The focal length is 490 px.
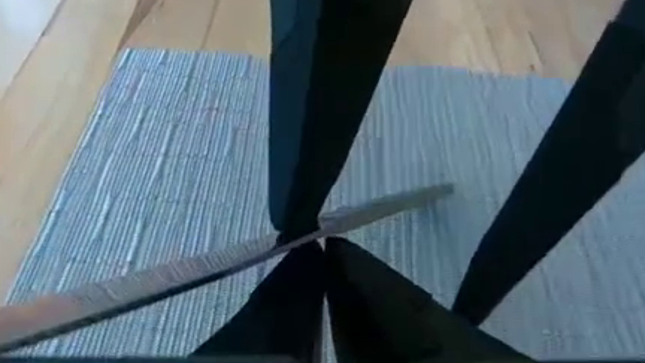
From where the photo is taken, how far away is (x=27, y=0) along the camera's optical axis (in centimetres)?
30.3

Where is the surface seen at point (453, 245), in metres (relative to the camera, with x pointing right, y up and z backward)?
(0.055, -0.027, -0.213)

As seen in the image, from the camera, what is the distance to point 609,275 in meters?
0.212

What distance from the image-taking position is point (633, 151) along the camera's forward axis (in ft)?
0.240

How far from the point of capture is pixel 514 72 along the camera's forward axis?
0.984ft

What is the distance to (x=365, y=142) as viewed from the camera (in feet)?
0.815

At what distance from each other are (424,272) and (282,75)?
5.09 inches

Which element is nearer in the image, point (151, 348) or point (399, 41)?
point (151, 348)

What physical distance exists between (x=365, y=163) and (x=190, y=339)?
4.57 inches

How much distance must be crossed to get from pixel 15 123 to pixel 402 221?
0.200 meters

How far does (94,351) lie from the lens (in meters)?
0.167

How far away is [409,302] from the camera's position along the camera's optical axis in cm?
7.4

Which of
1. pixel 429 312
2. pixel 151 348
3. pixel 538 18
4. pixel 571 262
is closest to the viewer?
pixel 429 312

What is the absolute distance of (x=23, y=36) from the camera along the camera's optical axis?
280 millimetres

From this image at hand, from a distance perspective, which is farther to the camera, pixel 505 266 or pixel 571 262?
pixel 571 262

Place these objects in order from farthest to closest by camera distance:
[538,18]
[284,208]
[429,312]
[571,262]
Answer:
[538,18]
[571,262]
[284,208]
[429,312]

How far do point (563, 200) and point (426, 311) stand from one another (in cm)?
2.8

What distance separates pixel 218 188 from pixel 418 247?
0.092 m

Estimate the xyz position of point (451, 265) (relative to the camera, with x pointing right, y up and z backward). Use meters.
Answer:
(0.053, -0.035, -0.207)

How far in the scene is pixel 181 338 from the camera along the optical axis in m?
0.173

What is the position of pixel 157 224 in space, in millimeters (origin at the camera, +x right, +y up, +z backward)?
(-72, -19, -205)

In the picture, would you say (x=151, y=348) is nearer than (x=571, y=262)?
Yes
